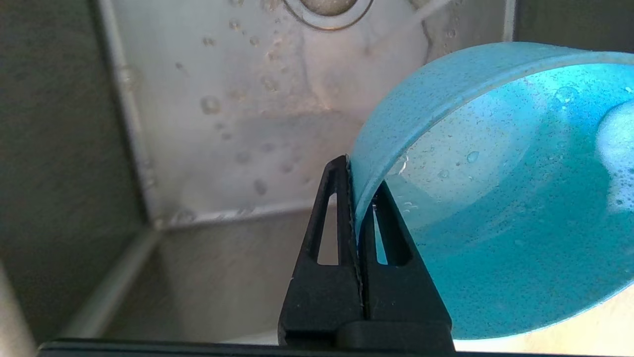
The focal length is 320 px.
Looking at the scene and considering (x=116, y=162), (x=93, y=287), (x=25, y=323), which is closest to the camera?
(x=25, y=323)

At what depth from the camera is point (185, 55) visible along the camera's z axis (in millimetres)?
352

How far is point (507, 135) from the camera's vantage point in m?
0.164

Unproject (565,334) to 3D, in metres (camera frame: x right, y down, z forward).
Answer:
(0.232, 0.144, 0.299)

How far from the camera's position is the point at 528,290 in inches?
6.44

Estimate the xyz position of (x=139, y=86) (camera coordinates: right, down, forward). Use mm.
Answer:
(-192, -103, 348)

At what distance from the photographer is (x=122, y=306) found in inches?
9.95

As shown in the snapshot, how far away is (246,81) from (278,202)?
15.1 cm

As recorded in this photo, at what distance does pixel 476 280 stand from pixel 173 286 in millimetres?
240

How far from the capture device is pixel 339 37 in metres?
0.385

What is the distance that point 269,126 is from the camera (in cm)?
39.0

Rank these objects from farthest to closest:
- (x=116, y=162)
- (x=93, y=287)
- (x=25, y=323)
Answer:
1. (x=116, y=162)
2. (x=93, y=287)
3. (x=25, y=323)

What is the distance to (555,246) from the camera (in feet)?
0.543

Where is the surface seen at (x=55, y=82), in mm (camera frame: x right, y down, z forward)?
(-207, -78, 253)

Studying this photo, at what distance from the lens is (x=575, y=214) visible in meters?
0.163

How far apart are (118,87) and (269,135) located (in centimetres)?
16.8

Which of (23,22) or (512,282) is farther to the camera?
(23,22)

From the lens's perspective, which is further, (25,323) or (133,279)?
(133,279)

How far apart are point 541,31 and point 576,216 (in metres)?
0.328

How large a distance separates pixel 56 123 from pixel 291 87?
0.230 meters

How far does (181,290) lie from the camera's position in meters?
0.274

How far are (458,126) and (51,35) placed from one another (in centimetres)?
31.3

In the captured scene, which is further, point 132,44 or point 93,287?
point 132,44
